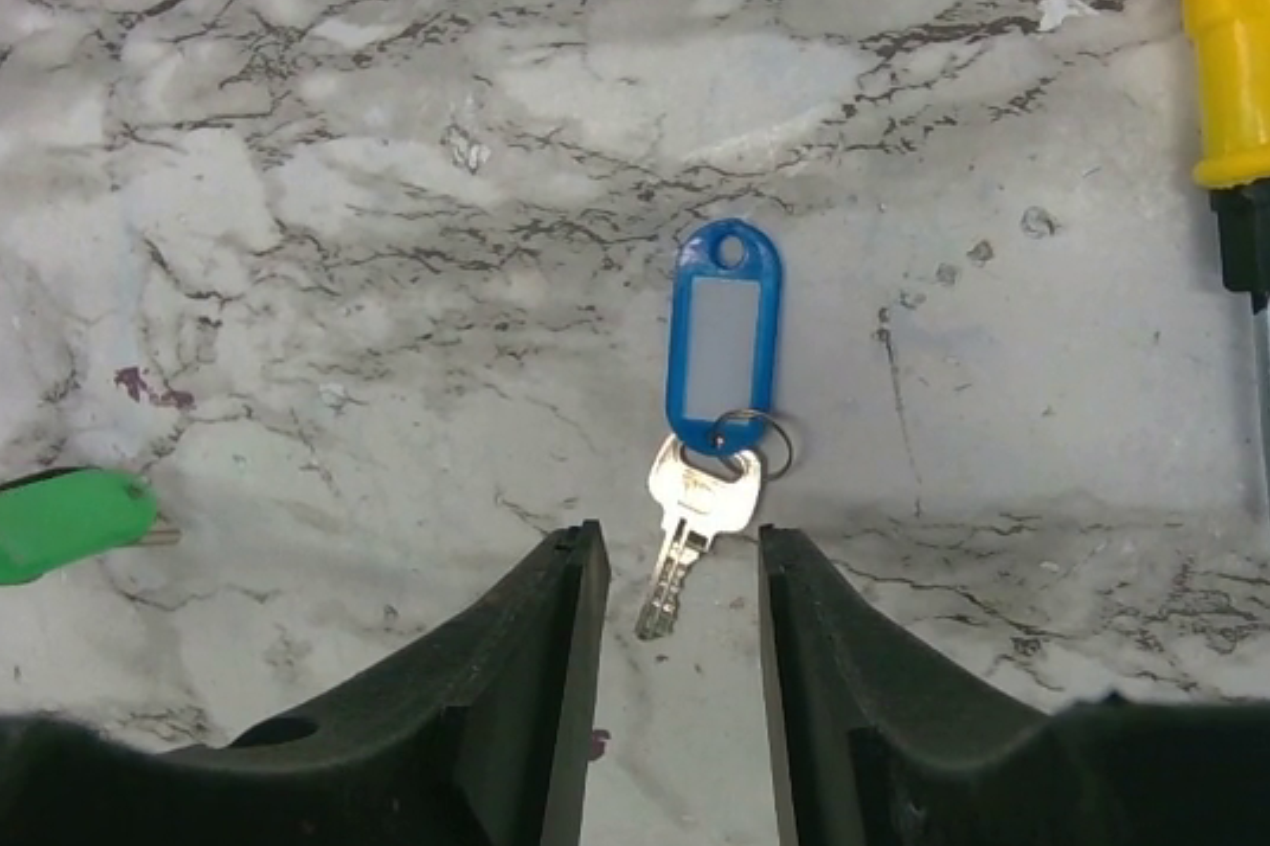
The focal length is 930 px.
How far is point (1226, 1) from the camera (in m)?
0.147
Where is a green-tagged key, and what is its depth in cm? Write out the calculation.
Pixel: (46, 522)
Opposite edges: (34, 479), (60, 565)
Span in the image = √((60 - 34)² + (565 - 479)²) = 90 px
Actual span ≈ 2.2 cm
Depth = focal length · actual span / span in the image = 930 · 2.2 / 90 = 22.7 cm
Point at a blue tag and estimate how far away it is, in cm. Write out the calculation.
Pixel: (723, 321)
Opposite edges: (715, 454), (732, 218)
Span in the image = √((732 - 715)² + (454 - 218)²) = 237 px
Actual span ≈ 4.9 cm
Depth = focal length · actual span / span in the image = 930 · 4.9 / 237 = 19.2 cm
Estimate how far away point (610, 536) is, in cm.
21.3
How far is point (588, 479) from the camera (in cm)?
21.1
